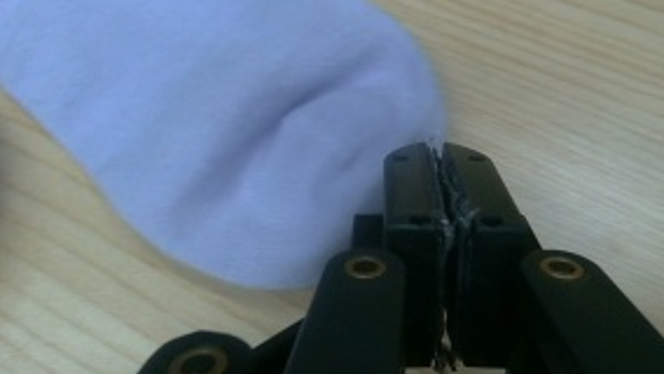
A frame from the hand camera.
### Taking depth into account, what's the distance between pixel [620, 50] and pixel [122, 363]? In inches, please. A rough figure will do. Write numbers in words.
Six inches

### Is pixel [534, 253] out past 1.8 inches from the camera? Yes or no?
Yes

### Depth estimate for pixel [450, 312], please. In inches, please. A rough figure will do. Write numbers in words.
Three inches

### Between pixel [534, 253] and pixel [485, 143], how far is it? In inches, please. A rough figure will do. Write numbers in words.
Three inches

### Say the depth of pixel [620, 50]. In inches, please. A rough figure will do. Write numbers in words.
Six inches

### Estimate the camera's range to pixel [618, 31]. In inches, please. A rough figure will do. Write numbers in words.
Six inches

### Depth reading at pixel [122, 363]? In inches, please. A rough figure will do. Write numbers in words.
Five inches

